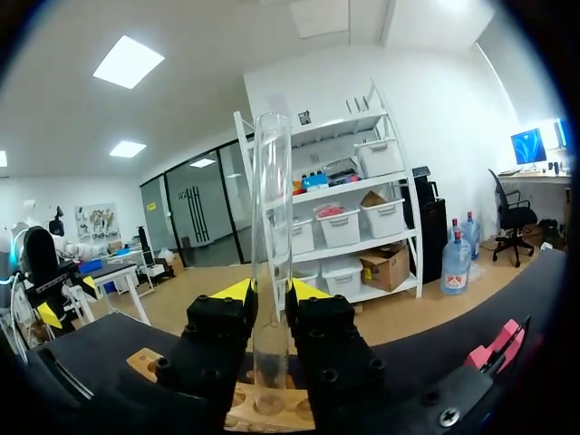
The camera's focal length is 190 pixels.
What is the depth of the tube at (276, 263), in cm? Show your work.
Real size ≈ 2.0 cm
Edge pixels: (252, 263), (291, 264)
Apparent size = √((291 − 252)² + (264 − 263)²) = 39 px
Distance from the camera = focal length × real size / apparent size = 190 × 2.0 / 39 = 9.7 cm
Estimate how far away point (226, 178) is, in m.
3.40
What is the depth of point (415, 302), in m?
1.07
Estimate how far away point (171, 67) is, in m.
1.44
